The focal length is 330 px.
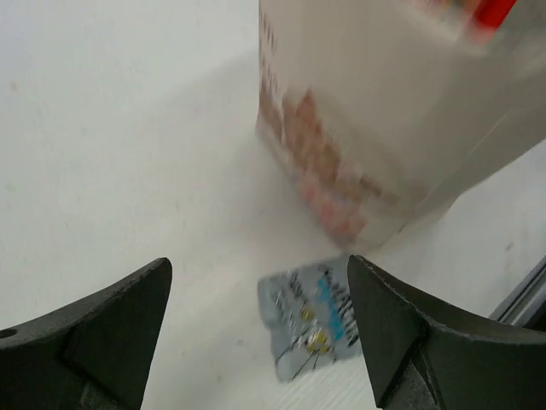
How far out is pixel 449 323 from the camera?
7.6 centimetres

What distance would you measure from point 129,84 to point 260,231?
25.4 centimetres

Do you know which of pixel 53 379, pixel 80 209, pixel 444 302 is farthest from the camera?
pixel 80 209

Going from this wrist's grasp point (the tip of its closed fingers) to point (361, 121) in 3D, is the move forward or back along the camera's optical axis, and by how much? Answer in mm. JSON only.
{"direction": "forward", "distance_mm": 53}

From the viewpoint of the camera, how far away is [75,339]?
7.5 cm

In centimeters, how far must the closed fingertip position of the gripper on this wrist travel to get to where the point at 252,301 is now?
18.0

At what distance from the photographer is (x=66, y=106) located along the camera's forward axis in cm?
38.7

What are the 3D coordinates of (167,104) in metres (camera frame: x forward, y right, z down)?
(0.406, -0.136, -0.126)

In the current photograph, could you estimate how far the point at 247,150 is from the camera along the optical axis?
1.282 feet

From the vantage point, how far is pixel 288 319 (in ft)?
1.02

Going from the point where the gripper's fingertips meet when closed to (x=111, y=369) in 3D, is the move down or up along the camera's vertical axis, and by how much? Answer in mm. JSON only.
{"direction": "down", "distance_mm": 21}

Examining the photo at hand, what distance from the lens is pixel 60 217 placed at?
0.33 m

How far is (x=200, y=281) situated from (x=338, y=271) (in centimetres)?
13.8

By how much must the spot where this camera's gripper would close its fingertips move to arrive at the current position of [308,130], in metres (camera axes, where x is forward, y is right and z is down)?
(0.113, 0.032, -0.085)

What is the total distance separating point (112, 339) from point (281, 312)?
0.23 meters

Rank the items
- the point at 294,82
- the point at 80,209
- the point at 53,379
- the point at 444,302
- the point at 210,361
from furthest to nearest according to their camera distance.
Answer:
the point at 80,209, the point at 210,361, the point at 294,82, the point at 444,302, the point at 53,379

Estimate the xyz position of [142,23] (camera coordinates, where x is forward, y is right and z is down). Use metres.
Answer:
(0.461, -0.191, -0.258)

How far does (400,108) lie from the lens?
17.1cm

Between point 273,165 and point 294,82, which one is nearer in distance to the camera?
point 294,82

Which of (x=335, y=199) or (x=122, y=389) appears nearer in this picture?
(x=122, y=389)

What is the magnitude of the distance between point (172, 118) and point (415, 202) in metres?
0.30

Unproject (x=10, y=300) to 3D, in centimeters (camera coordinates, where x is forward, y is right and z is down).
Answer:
(29.2, -23.8, 8.2)

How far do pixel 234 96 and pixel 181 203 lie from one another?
0.16 m

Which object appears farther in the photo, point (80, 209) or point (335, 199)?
point (80, 209)

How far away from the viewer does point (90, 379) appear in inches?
3.23

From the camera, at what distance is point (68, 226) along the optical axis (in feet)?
1.07

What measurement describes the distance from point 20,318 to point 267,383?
0.733 ft
